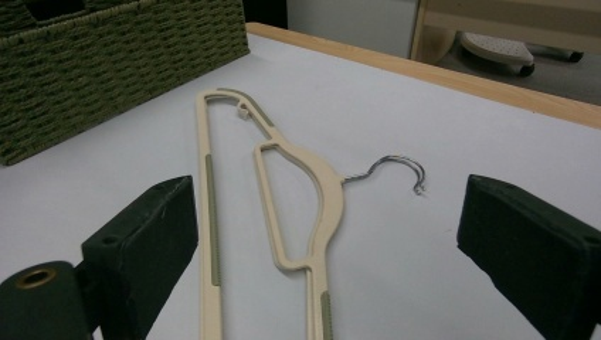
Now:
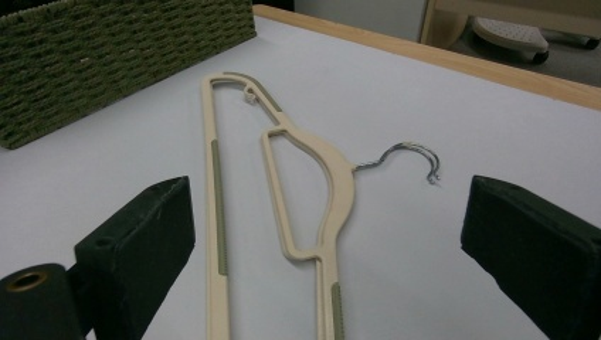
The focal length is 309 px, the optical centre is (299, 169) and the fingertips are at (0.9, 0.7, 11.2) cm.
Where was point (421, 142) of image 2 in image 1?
[408, 154]
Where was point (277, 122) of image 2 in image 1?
[269, 136]
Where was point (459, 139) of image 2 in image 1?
[444, 151]
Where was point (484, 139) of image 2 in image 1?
[467, 151]
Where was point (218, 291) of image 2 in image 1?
[212, 301]
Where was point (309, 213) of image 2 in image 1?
[300, 224]
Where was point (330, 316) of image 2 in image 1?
[320, 324]
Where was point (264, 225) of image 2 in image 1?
[256, 237]
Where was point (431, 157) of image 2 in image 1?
[417, 169]
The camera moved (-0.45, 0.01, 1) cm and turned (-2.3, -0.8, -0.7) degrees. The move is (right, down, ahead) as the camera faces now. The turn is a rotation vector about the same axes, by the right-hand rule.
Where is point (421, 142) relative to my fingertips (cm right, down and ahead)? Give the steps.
In image 1: (408, 154)
Lens distortion: small
With the camera's turn undone = (408, 154) rotated by (2.3, 0.8, 0.7) degrees = (413, 143)
Shift in x = 413 − 421 = -8 px, too small to triangulate
Estimated depth ≈ 30.7 cm
Right of the camera = (x − centre x) × depth / focal length = (421 − 299) × 30.7 / 309 = 12.1 cm
Down from the camera = (y − centre y) × depth / focal length = (142 − 169) × 30.7 / 309 = -2.7 cm
From the fingertips = (right, down, depth) − fingertips = (12.1, -2.7, 30.7) − (0.9, 0.7, 11.2) = (11.2, -3.4, 19.5) cm
Would the fingertips close on that exact spot? no
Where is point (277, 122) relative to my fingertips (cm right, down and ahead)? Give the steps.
In image 1: (269, 136)
Lens distortion: small
With the camera's turn undone = (269, 136) rotated by (2.3, 0.8, 0.7) degrees = (274, 123)
Shift in x = 274 − 277 = -3 px, too small to triangulate
Estimated depth ≈ 34.5 cm
Right of the camera = (x − centre x) × depth / focal length = (277 − 299) × 34.5 / 309 = -2.5 cm
Down from the camera = (y − centre y) × depth / focal length = (122 − 169) × 34.5 / 309 = -5.2 cm
From the fingertips = (right, down, depth) − fingertips = (-2.5, -5.2, 34.5) − (0.9, 0.7, 11.2) = (-3.4, -5.9, 23.3) cm
Would the fingertips close on that exact spot? no
